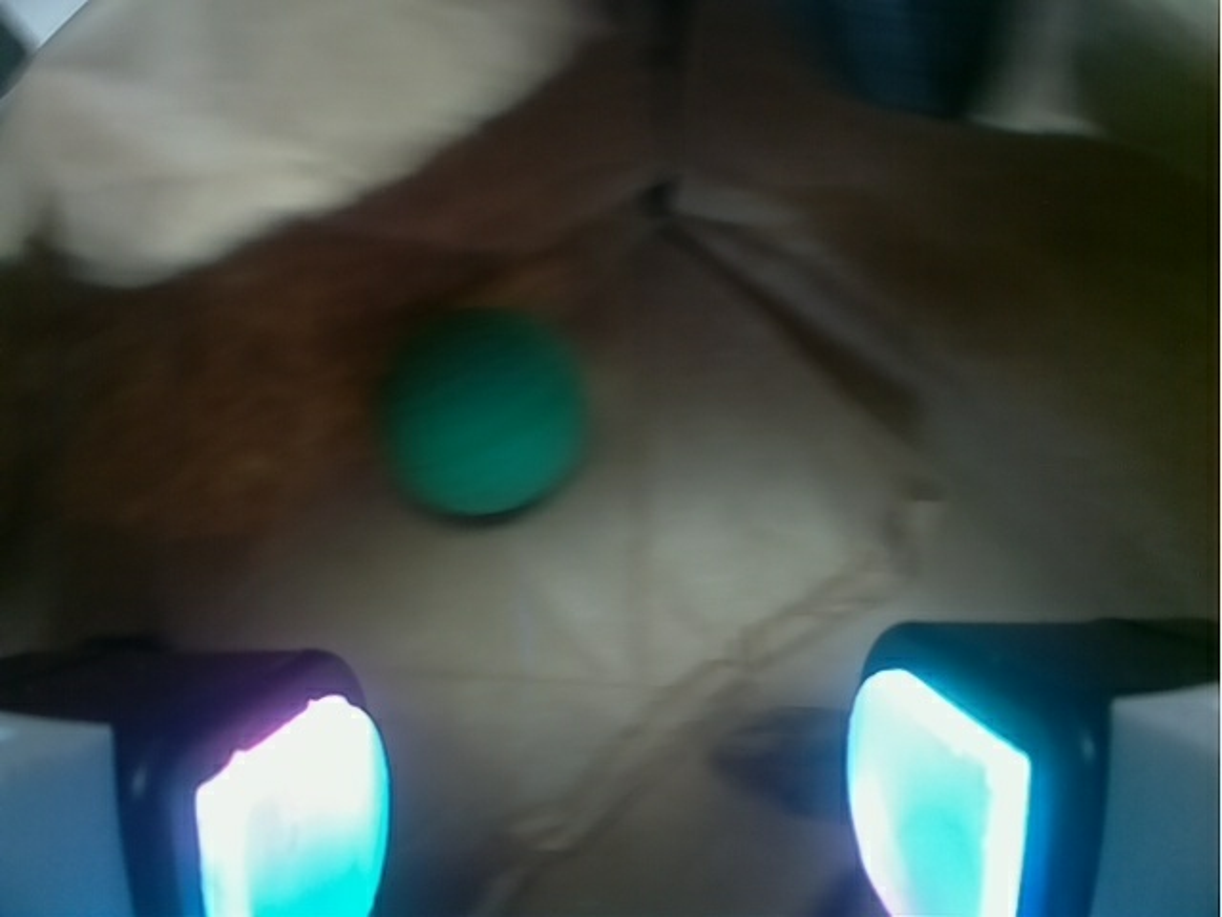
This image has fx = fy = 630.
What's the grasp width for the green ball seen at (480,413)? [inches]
~1.8 in
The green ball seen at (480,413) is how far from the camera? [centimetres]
~13.2 cm
